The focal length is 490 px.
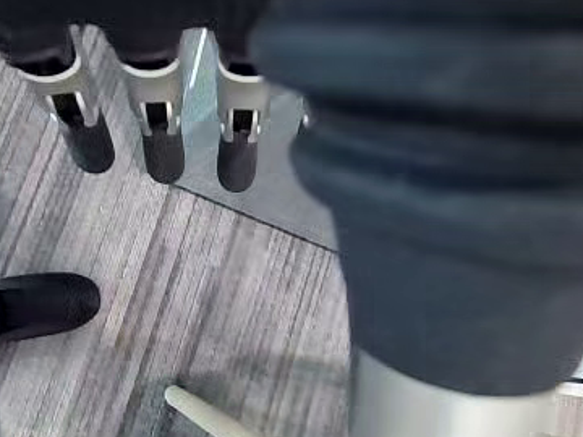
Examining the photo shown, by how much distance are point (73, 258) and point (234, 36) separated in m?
0.512

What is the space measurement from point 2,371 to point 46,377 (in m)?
0.045

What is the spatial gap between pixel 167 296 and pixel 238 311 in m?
0.099

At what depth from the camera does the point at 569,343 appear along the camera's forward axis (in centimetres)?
6.6

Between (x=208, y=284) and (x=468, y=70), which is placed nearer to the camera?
(x=468, y=70)

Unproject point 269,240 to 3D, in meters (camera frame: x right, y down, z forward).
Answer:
(-0.031, 0.031, 0.665)

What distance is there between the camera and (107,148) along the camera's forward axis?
178mm

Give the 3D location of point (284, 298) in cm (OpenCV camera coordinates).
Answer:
(-1.1, 11.1, 66.6)

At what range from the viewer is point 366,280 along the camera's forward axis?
0.218 feet

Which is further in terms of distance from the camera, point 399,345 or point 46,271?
point 46,271

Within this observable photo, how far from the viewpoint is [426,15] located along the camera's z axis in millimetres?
50

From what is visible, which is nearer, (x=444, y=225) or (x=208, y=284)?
(x=444, y=225)

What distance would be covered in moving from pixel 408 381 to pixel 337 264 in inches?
25.63

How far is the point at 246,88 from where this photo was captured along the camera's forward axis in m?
0.145

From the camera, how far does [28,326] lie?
45.4 cm

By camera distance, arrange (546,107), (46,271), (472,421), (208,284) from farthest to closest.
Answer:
(208,284) → (46,271) → (472,421) → (546,107)

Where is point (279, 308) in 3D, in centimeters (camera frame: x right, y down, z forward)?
(-1.7, 12.3, 66.1)

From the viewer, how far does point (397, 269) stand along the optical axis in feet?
0.206

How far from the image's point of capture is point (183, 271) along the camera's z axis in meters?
0.594

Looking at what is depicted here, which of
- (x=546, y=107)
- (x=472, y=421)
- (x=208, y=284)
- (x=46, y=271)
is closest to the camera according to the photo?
(x=546, y=107)

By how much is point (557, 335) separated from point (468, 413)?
0.059ft

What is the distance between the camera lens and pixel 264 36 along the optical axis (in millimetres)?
58

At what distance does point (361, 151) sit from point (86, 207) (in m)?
0.541
